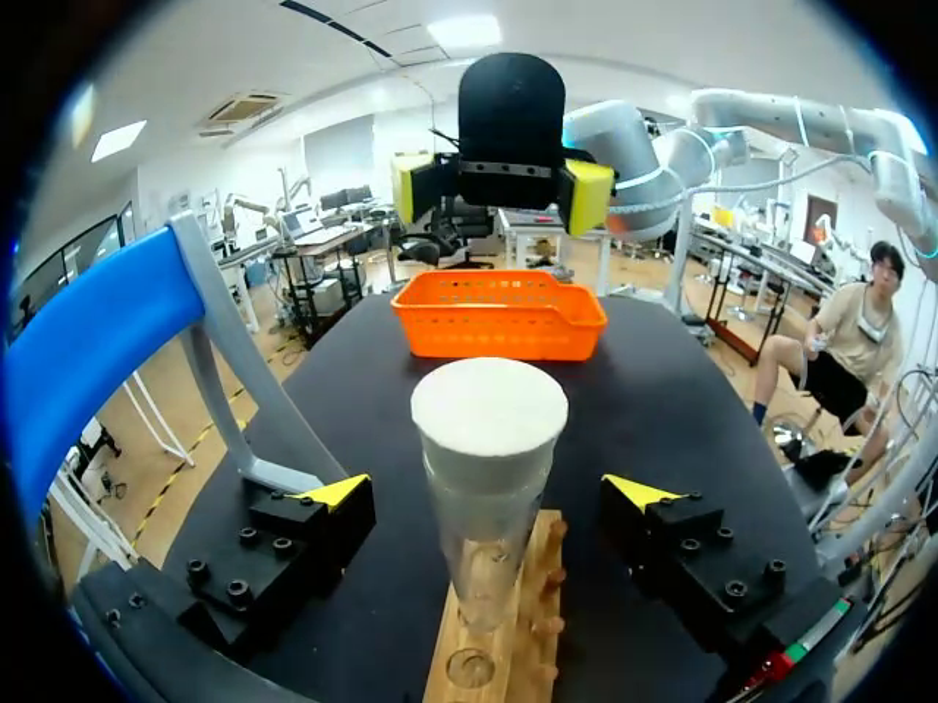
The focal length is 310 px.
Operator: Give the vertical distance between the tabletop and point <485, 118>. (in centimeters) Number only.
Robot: 29.0
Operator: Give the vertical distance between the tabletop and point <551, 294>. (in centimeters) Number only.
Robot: 5.5
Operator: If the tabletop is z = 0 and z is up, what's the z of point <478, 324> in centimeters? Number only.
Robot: 6.3
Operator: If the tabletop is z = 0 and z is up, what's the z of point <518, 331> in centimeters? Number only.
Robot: 5.3
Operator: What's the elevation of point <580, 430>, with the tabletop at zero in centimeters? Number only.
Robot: 0.0
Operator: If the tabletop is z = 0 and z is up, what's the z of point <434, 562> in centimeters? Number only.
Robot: 0.0
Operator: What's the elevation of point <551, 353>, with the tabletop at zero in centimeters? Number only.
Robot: 1.7
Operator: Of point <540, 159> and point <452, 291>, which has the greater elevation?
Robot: point <540, 159>
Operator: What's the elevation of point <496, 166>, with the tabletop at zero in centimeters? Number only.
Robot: 25.5
